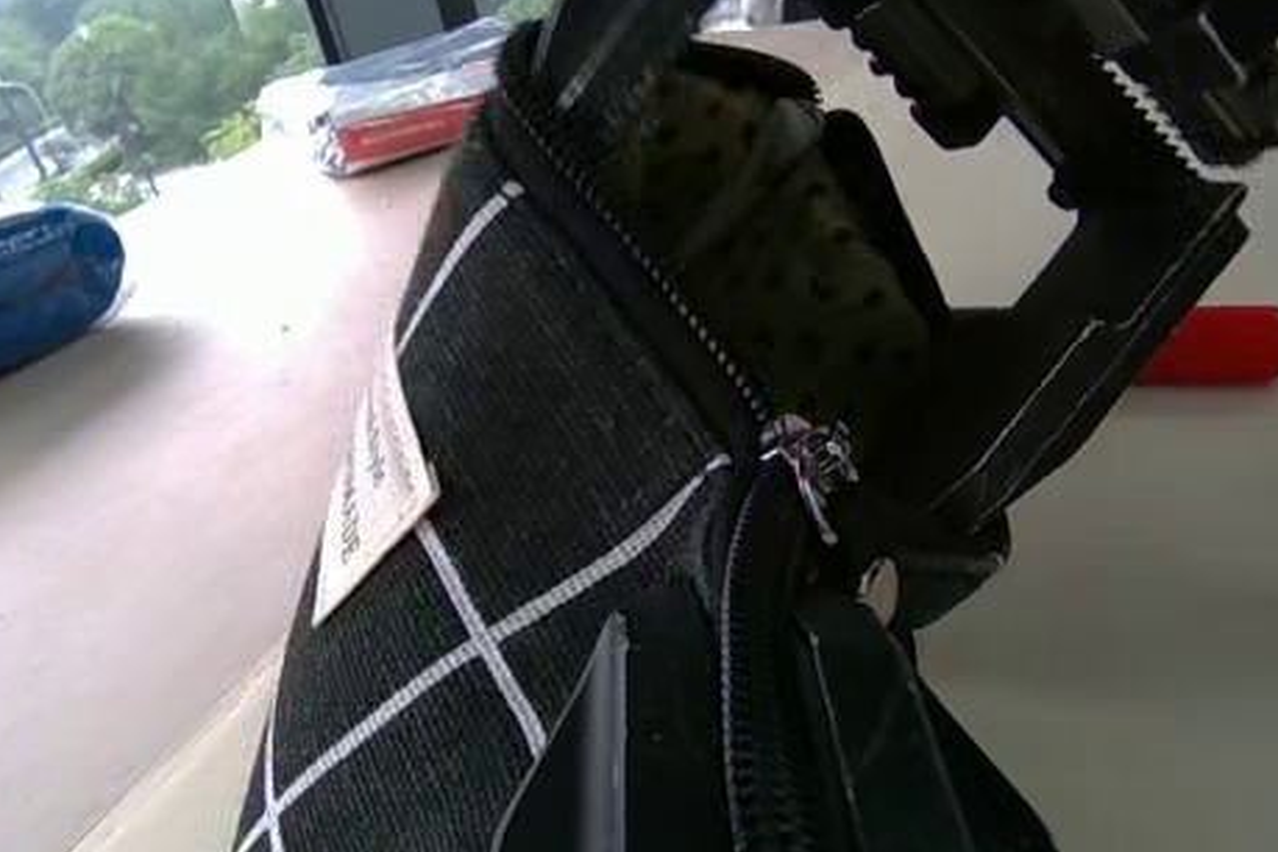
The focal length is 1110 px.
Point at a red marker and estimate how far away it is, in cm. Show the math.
Pixel: (1226, 343)
Endpoints: (1222, 307), (1222, 385)
Apparent size = 385 - 307 = 78 px
Actual size ≈ 1.7 cm
Depth = focal length · actual size / apparent size = 1110 · 1.7 / 78 = 24.2 cm
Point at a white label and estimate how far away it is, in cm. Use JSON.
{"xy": [382, 494], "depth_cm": 13.9}
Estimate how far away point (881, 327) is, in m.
0.150
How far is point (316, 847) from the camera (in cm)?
13.3
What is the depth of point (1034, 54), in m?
0.121
